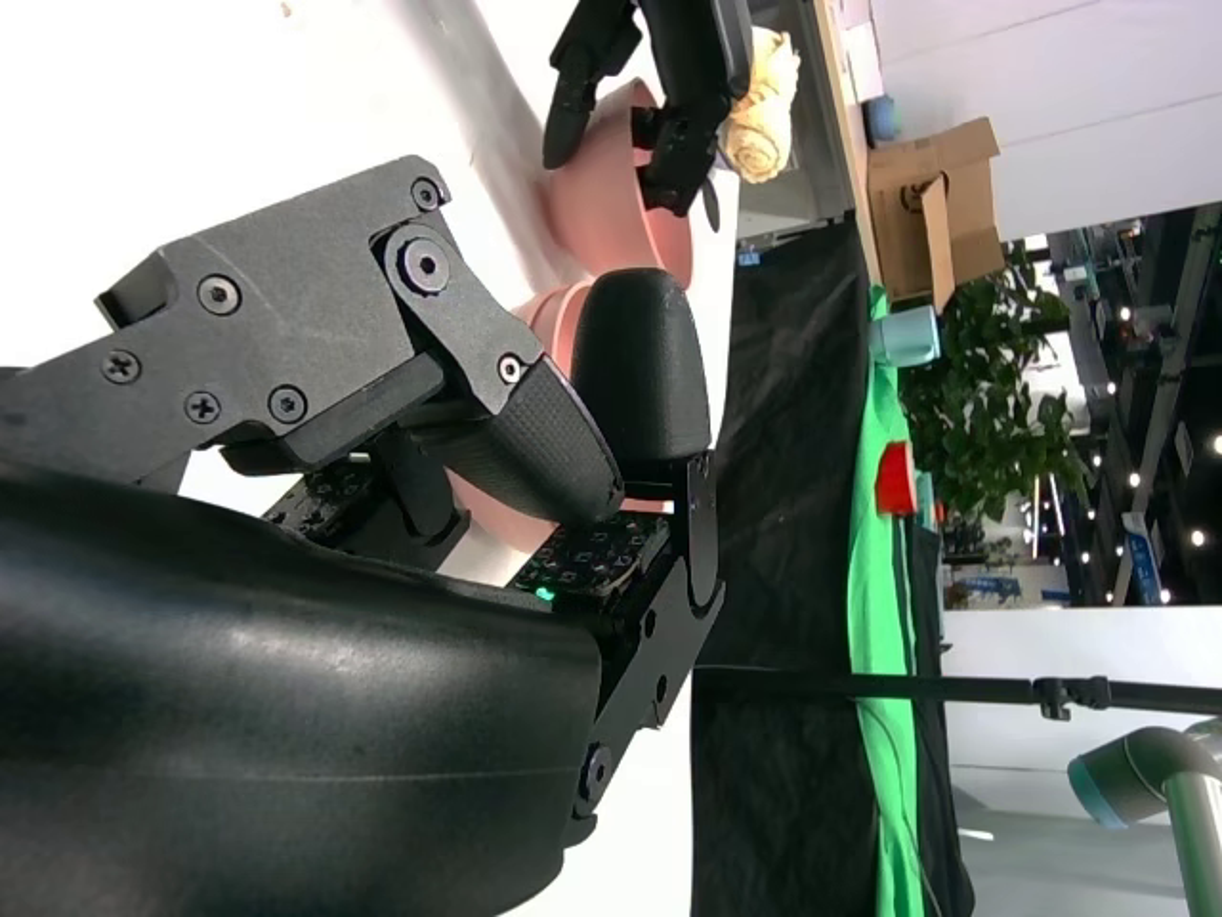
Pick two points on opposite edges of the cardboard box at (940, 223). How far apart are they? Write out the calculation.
True span ≈ 36.0 cm
Edge pixels: (928, 138), (950, 293)
Apparent span = √((950 − 928)² + (293 − 138)²) = 157 px
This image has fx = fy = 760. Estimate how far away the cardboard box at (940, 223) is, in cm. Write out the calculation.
Distance from the camera = focal length × true span ÷ apparent span = 760 × 36.0 ÷ 157 = 174.3 cm
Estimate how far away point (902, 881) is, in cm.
76.7
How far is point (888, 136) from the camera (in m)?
1.78
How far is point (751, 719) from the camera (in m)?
0.86
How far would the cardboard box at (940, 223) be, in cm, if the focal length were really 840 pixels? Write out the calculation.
Distance from the camera = focal length × true span ÷ apparent span = 840 × 36.0 ÷ 157 = 192.6 cm
